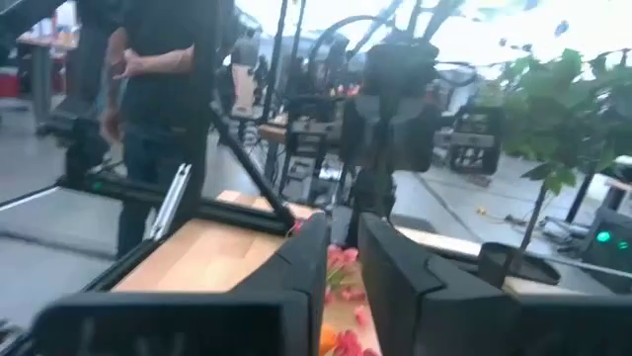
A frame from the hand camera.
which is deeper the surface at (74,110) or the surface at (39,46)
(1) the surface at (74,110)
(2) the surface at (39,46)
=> (2)
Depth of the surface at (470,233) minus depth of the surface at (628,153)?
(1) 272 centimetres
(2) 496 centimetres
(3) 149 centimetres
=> (1)
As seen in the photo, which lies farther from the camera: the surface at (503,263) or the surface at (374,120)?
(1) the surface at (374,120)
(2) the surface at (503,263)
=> (2)
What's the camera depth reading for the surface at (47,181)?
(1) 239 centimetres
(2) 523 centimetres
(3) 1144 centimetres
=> (1)
